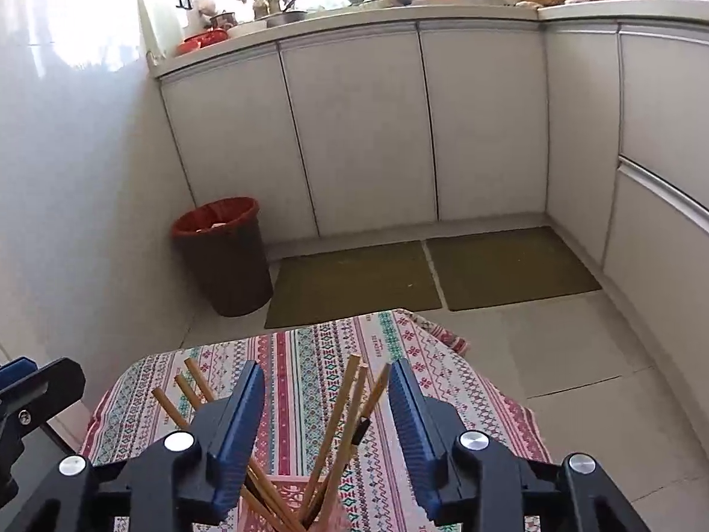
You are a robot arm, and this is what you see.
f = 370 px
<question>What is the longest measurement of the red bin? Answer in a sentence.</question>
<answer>It comes to about 0.366 metres.</answer>
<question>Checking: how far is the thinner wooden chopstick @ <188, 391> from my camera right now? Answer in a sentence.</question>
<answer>The depth is 0.270 metres.</answer>
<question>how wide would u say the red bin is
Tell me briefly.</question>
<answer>Maybe 0.232 metres.</answer>
